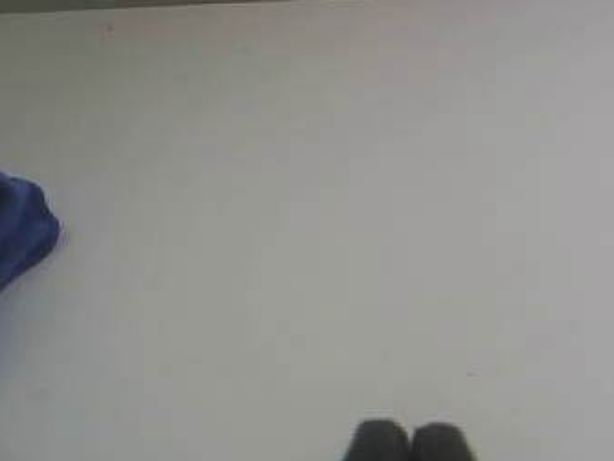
1. Is the point at (436, 10) or is the point at (363, 359) the farther one from the camera? Tell me briefly.
The point at (436, 10) is farther.
2. Can you tell how far the point at (543, 344) is from the camera? Tell me briefly.
Roughly 36.5 centimeters.
3. The point at (241, 68) is less than 80 centimeters from camera, true? Return a boolean.
True
